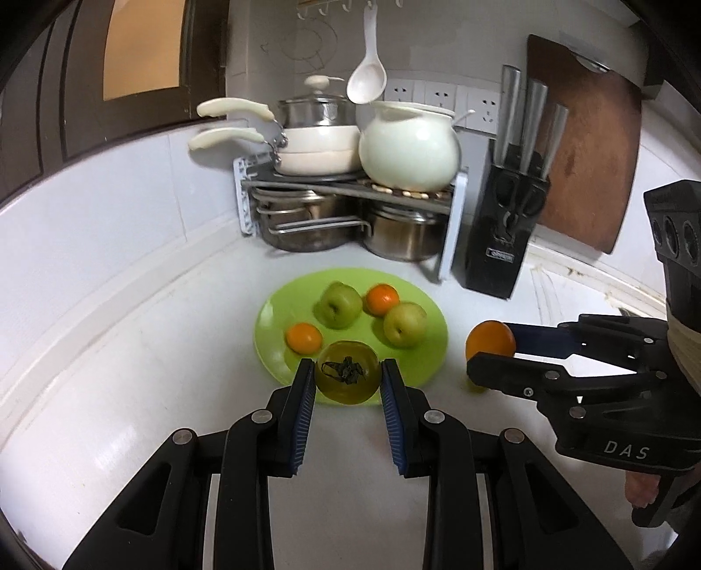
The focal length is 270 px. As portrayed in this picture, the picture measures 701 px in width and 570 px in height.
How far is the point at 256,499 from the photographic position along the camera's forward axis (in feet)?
0.153

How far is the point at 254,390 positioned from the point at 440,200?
1.114 feet

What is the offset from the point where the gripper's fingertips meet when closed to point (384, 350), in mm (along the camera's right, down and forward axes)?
(41, 23, 161)

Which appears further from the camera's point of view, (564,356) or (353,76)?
(353,76)

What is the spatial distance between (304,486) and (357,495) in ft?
0.140

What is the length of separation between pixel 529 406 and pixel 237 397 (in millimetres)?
308

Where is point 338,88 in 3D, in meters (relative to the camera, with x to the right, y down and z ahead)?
(-0.018, -0.380, 0.382)

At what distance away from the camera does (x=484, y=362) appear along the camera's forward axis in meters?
0.120

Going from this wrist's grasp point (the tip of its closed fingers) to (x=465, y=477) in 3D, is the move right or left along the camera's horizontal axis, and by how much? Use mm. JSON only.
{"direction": "right", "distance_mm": 30}

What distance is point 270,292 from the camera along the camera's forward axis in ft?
1.253

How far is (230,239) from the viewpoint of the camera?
0.502 m

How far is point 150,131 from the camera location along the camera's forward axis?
1.026ft

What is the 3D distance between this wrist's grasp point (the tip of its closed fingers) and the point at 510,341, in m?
0.094

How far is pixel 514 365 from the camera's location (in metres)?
0.108

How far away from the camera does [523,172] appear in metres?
0.263

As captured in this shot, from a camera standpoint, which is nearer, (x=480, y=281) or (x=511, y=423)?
(x=511, y=423)

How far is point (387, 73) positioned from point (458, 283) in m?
0.449

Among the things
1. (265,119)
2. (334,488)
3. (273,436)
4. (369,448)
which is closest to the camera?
(273,436)

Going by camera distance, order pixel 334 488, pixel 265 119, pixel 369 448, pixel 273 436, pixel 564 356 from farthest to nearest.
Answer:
pixel 265 119 → pixel 369 448 → pixel 334 488 → pixel 564 356 → pixel 273 436

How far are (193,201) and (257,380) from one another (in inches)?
13.77

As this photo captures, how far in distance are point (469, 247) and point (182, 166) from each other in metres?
0.502

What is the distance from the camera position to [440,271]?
1.240ft

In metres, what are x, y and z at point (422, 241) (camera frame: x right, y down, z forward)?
(0.125, -0.093, 0.433)

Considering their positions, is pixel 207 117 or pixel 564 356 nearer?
pixel 564 356

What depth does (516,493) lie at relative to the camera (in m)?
0.043

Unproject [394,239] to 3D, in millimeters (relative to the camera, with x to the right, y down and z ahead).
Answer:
(76, -96, 435)

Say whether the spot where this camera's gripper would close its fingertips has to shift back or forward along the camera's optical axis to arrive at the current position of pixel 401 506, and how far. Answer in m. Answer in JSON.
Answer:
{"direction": "forward", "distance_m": 0.032}
